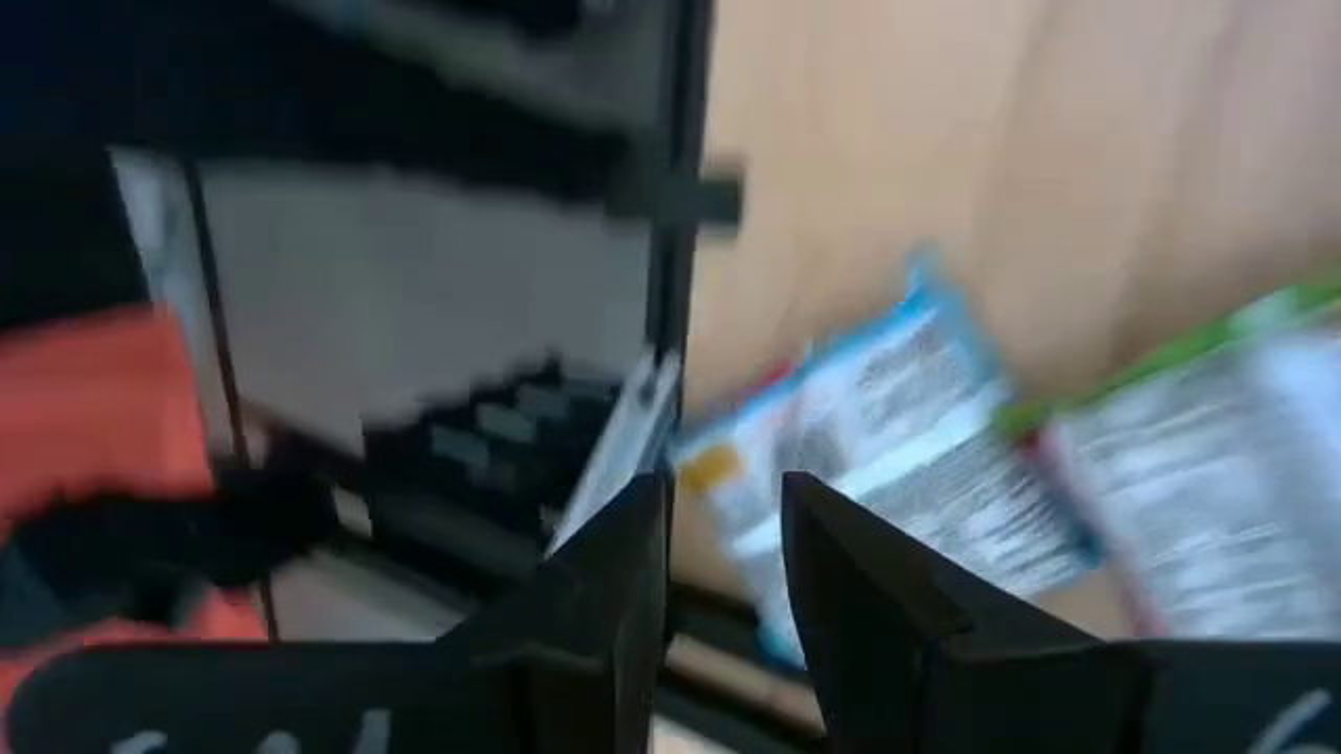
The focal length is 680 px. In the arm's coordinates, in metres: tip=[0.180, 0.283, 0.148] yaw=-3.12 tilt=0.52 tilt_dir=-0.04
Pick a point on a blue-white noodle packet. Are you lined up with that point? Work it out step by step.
Blue-white noodle packet: pixel (872, 419)
Going straight down, the gripper lands at: (897, 330)
Offset right in the picture ≈ -0.004 m
Offset up in the picture ≈ -0.029 m
Picture right, in the arm's axes = (cos(yaw), sin(yaw)) = (cos(-3.12), sin(-3.12)) = (-1.000, -0.022)
Picture up, in the arm's axes = (-sin(yaw), cos(yaw)) = (0.022, -1.000)
Move = offset right × picture right + offset up × picture up = -0.004 × (-1.000, -0.022) + (-0.029) × (0.022, -1.000) = (0.003, 0.029) m
Target = tip + move = (0.180, 0.283) + (0.003, 0.029) = (0.183, 0.312) m
Distance to move = √(0.003² + 0.029²) = 0.029 m
Lined up (within 0.02 m)? 0.029 ≥ 0.02, so no
